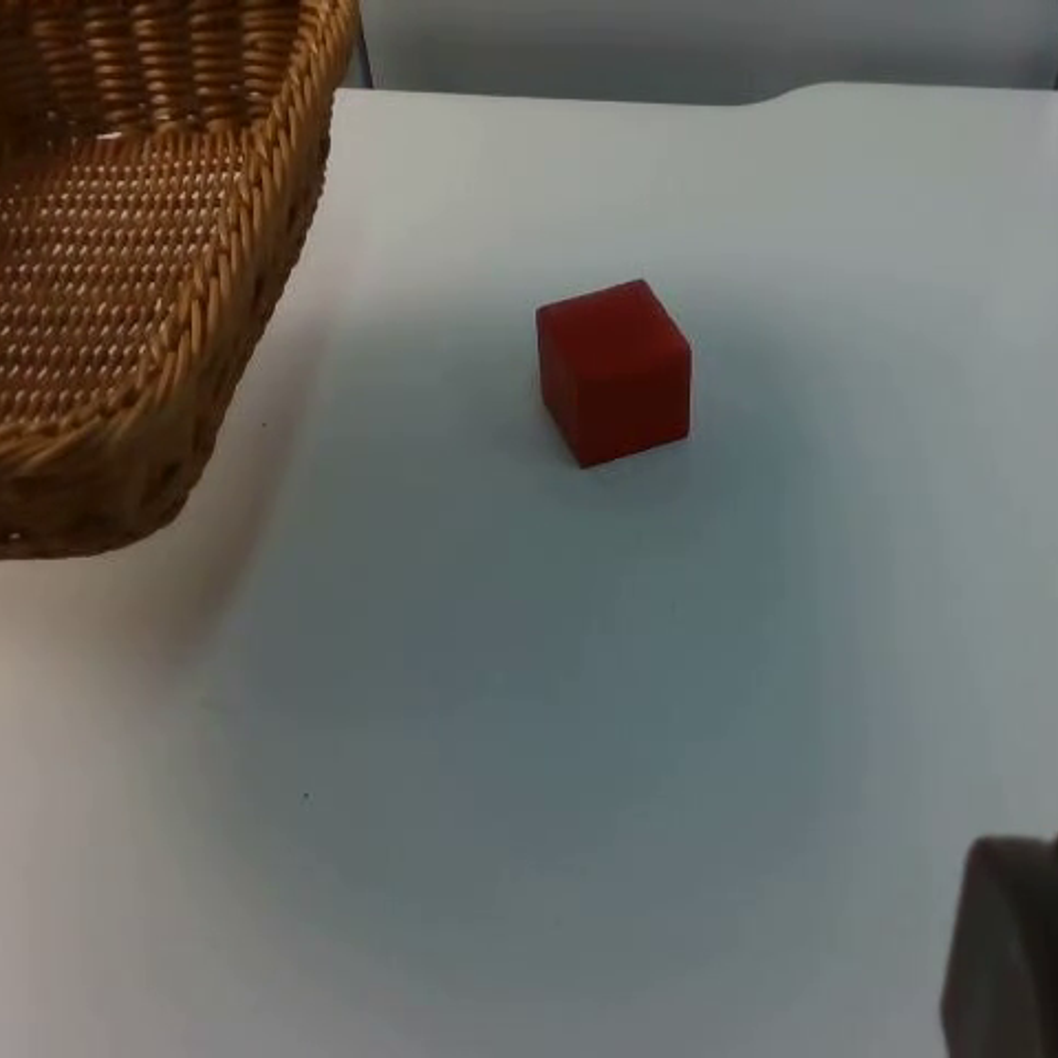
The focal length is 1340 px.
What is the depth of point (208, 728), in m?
0.481
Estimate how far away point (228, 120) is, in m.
0.595
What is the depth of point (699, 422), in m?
0.573
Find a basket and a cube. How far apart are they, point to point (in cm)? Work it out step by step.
Basket: pixel (58, 265), depth ~ 53.7 cm
Cube: pixel (611, 369), depth ~ 52.4 cm
Gap in the image plane ~ 22.3 cm
Depth gap = 53.7 - 52.4 = 1.3 cm
Distance = sqrt(gap in the image plane**2 + depth gap**2) = sqrt(22.3**2 + 1.3**2) = 22.3 cm
